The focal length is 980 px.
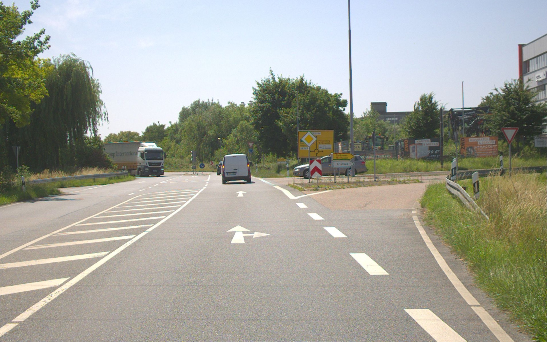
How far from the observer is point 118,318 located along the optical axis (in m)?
9.46

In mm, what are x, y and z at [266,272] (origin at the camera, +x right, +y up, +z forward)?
(-70, -1412, 13252)

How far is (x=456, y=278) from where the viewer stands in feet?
40.4

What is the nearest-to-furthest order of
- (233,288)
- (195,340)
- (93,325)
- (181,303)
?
(195,340)
(93,325)
(181,303)
(233,288)

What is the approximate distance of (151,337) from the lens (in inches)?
331

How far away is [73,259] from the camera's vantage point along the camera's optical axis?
48.9 feet

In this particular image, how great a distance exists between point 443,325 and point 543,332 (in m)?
1.07

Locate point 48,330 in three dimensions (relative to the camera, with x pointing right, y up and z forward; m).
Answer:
(-2.04, -1.48, 8.91)

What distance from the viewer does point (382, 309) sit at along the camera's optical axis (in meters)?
9.92

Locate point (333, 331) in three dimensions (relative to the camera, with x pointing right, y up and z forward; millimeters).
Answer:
(557, -1462, 8766)

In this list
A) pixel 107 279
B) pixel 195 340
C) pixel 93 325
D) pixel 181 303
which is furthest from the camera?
pixel 107 279

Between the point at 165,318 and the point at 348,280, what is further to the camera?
the point at 348,280

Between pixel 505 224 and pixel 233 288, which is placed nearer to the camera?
pixel 233 288

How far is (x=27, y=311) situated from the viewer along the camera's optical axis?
9911 mm

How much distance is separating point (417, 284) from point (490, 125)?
6979 centimetres

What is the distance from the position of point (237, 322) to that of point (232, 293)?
1991 millimetres

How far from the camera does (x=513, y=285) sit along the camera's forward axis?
1025 cm

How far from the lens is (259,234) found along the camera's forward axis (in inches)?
763

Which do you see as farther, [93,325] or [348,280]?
[348,280]

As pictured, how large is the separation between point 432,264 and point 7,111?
32.7 metres

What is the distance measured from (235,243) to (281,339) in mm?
9050

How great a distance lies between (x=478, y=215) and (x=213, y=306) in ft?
29.2

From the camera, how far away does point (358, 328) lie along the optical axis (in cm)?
885
